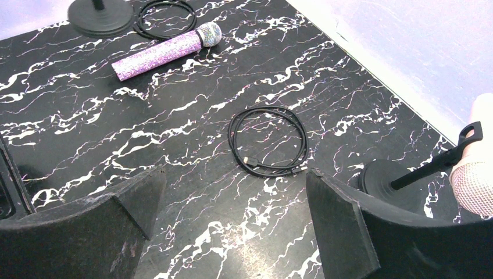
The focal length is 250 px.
<question>To correct an aim that landed on the cream microphone @ (474, 186) when the purple glitter microphone @ (165, 50) was the target, which way in the image should it move, left or right?
[A] left
[B] right</question>
<answer>[A] left</answer>
<question>Suppose a sound pulse were emitted from the camera. Which would it hit sooner, the cream microphone @ (474, 186) or the purple glitter microphone @ (165, 50)?
[A] the purple glitter microphone
[B] the cream microphone</question>
<answer>[B] the cream microphone</answer>
<question>Cutting a strip off one side of this photo to lose the purple glitter microphone @ (165, 50) but keep the cream microphone @ (474, 186), which side should I cut, right or left?
[A] left
[B] right</question>
<answer>[A] left</answer>
